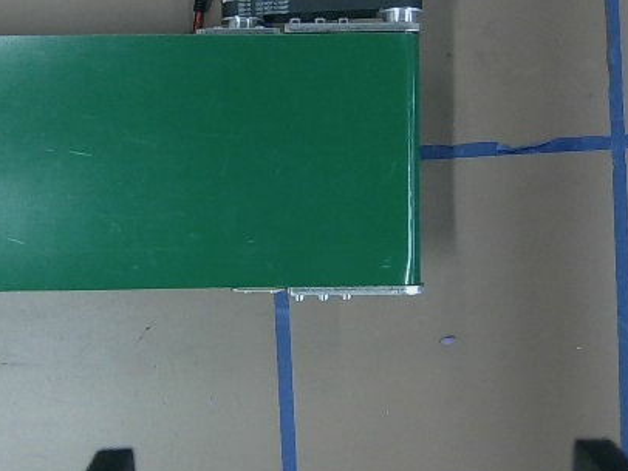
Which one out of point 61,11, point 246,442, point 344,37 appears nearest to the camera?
point 344,37

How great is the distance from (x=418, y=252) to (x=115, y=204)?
180 mm

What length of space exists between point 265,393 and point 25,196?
210 millimetres

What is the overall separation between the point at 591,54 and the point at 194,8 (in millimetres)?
275

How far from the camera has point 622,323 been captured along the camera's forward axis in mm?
514

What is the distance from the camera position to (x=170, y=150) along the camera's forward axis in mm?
415

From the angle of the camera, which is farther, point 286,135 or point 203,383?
point 203,383

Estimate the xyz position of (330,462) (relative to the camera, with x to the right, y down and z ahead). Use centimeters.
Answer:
(1.1, 16.0, 51.5)

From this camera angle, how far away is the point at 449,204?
19.62 inches

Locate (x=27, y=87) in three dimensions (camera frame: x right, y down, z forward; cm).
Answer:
(-16.7, -8.6, 40.8)

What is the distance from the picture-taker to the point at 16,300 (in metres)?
0.492

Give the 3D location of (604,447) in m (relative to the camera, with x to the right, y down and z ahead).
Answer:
(0.056, 0.041, 0.143)

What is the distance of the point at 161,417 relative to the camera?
50.6 cm

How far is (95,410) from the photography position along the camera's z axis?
1.651 ft

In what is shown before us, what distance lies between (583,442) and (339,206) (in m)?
0.283

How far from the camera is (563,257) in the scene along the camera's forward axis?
19.93 inches

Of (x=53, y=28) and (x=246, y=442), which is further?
(x=246, y=442)

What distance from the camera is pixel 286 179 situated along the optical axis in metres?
0.419

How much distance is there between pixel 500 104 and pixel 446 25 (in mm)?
66

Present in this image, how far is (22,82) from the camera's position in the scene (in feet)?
1.339

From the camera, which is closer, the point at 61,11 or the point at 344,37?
the point at 344,37

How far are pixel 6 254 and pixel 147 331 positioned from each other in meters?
0.118

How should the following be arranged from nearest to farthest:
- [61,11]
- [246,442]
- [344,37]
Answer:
[344,37], [61,11], [246,442]
